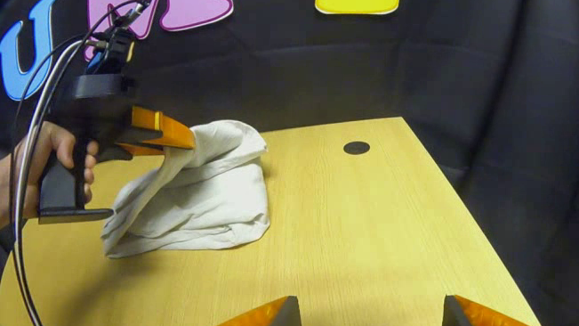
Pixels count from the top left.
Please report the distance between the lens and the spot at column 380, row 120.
Roughly 68 cm.
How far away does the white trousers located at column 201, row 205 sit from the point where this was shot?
Roughly 47 cm.
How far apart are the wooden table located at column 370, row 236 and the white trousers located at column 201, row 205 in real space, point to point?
Roughly 28 cm.
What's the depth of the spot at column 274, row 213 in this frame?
Roughly 46 cm.
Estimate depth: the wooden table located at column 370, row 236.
Roughly 37 cm.
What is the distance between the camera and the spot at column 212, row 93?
Roughly 63 cm.
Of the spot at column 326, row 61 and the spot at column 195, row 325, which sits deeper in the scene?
The spot at column 326, row 61.
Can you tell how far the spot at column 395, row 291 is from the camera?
Roughly 29 cm.
